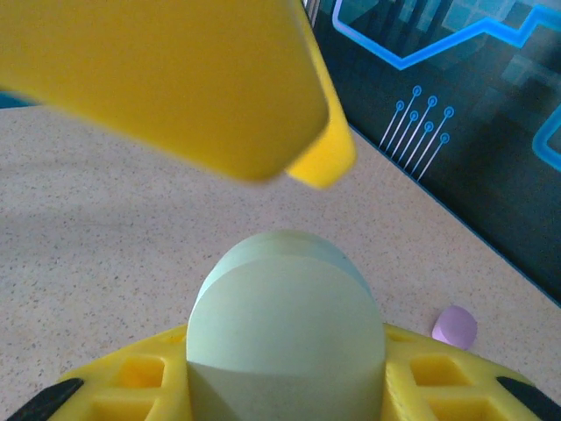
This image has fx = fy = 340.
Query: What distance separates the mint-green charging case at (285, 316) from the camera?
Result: The camera is 6.4 centimetres from the mint-green charging case at (285, 316).
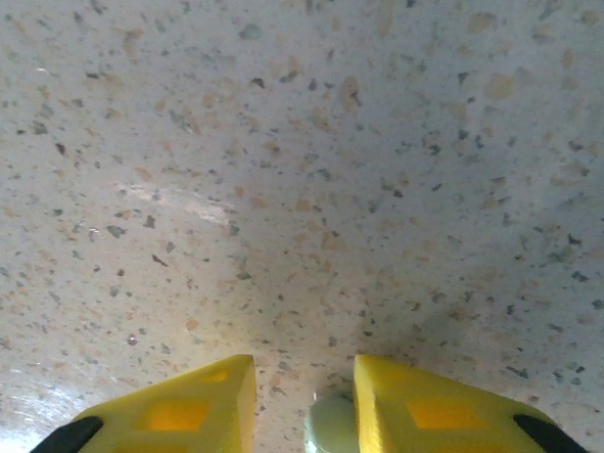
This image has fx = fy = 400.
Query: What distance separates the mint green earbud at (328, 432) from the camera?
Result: The camera is 9.2 centimetres from the mint green earbud at (328, 432).
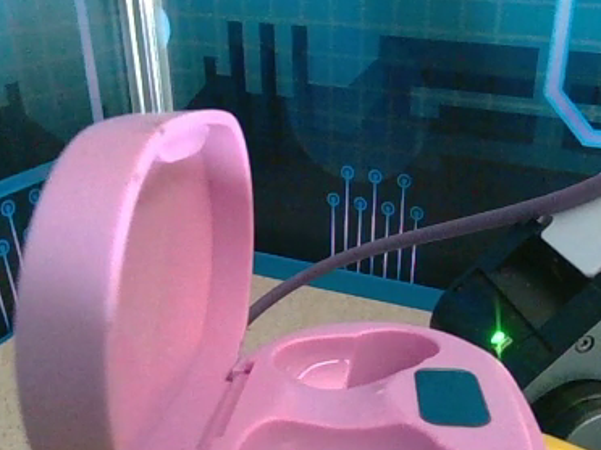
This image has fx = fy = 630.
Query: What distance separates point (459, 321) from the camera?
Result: The camera is 23.3 centimetres from point (459, 321).
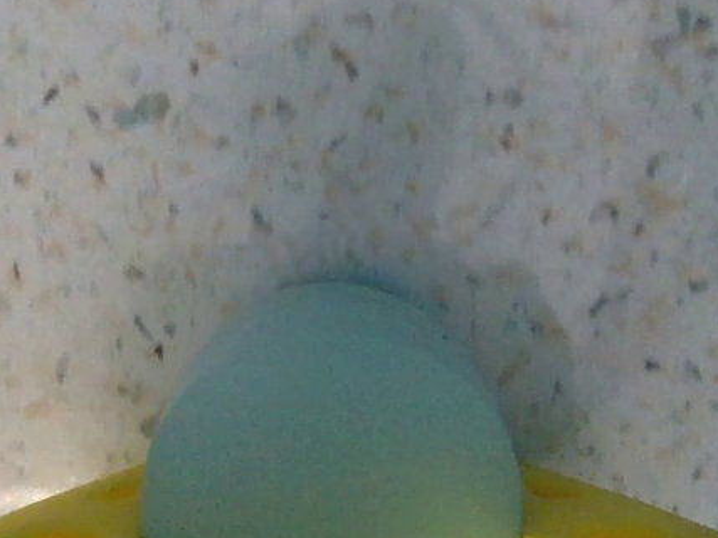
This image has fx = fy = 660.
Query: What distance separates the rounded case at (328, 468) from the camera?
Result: The camera is 6.4 centimetres from the rounded case at (328, 468).
